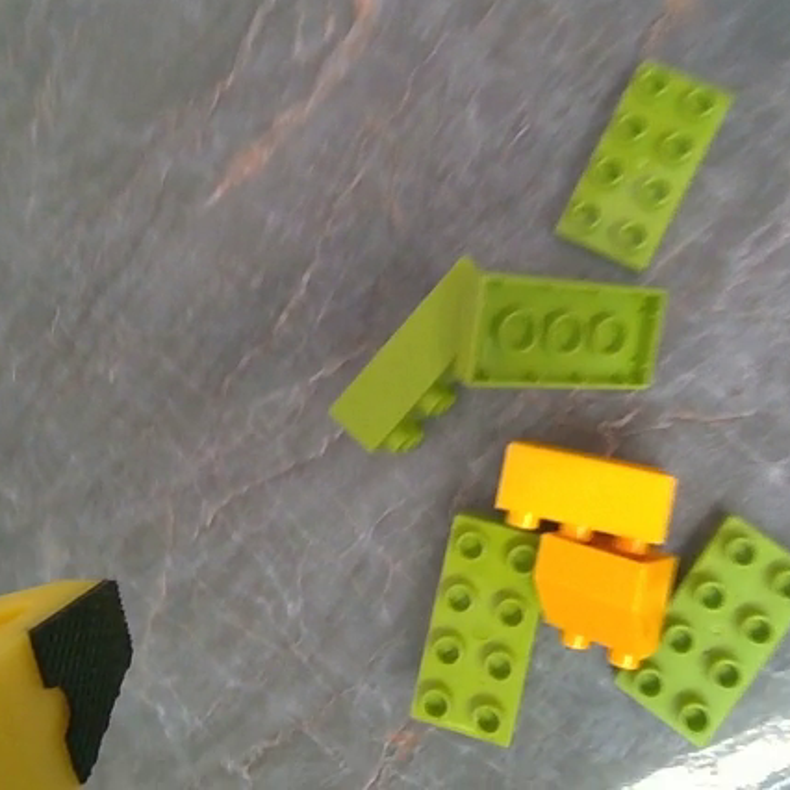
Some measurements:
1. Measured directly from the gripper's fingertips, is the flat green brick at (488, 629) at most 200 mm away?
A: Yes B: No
A
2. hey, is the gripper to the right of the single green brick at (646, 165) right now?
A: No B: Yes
A
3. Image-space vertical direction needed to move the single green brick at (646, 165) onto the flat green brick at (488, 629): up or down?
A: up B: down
B
